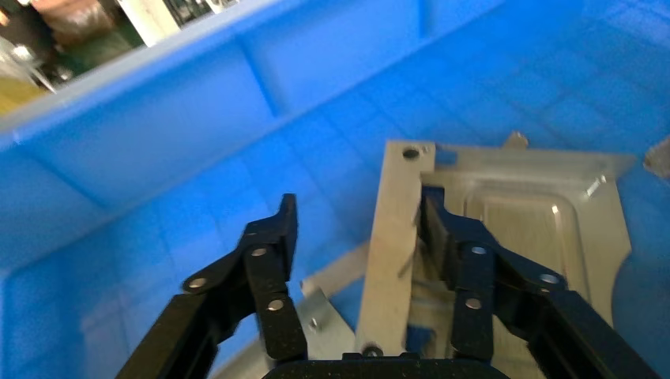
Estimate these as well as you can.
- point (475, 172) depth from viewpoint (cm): 19
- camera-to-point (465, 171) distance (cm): 19
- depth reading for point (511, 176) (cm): 19
